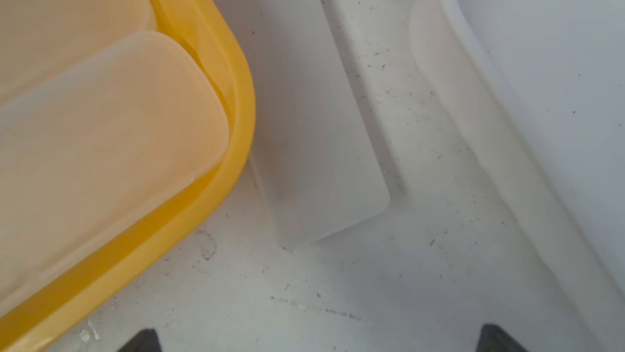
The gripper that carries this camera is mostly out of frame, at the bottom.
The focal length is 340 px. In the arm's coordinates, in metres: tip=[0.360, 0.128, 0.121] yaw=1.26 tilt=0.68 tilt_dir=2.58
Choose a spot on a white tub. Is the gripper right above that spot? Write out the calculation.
White tub: pixel (621, 68)
Where the gripper would land: (279, 284)
Gap right in the image ≈ 0.252 m
Gap up in the image ≈ 0.143 m
Image right, in the arm's axes = (cos(yaw), sin(yaw)) = (cos(1.26), sin(1.26)) = (0.306, 0.952)
Image up, in the arm's axes = (-sin(yaw), cos(yaw)) = (-0.952, 0.306)
Move = gap right * image right + gap up * image up = 0.252 * (0.306, 0.952) + 0.143 * (-0.952, 0.306) = (-0.059, 0.284) m
New position = tip + move = (0.360, 0.128) + (-0.059, 0.284) = (0.301, 0.412) m
Length of the move = sqrt((-0.059)^2 + 0.284^2) = 0.290 m
Lined up (within 0.02 m)? 0.290 >= 0.02, so no
